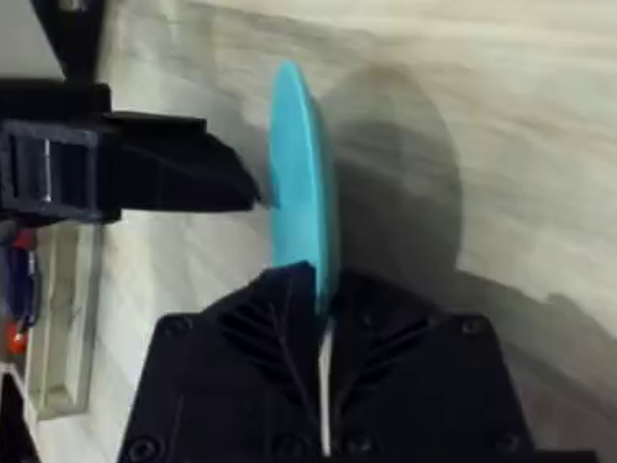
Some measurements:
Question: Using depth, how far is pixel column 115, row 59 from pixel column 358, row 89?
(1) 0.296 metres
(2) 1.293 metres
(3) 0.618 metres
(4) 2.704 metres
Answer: (1) 0.296 metres

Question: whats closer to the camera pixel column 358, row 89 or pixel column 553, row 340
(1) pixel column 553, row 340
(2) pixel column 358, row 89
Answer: (1) pixel column 553, row 340

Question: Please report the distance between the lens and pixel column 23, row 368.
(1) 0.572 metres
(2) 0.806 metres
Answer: (1) 0.572 metres

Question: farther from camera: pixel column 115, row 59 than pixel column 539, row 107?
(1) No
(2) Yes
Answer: (2) Yes

